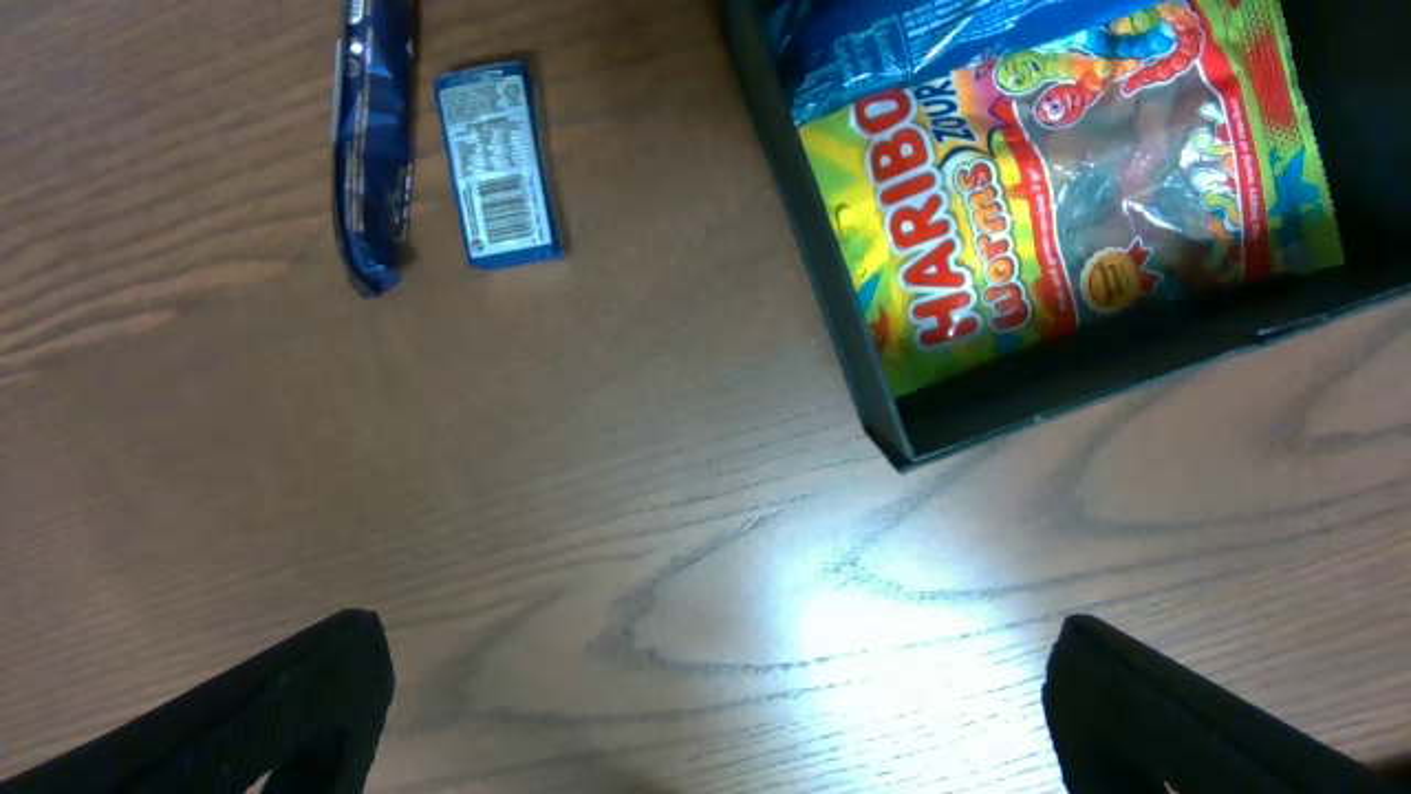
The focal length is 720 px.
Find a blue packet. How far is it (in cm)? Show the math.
Position in the image: (375, 78)
Edge pixels: (334, 147), (414, 149)
Size in the image = sqrt((414 - 334)^2 + (149 - 147)^2) = 80 px
Real size ≈ 3.1 cm
Distance = focal length * real size / size in the image = 720 * 3.1 / 80 = 27.9 cm
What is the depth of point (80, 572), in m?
0.348
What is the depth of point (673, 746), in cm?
33.7
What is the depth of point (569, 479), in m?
0.325
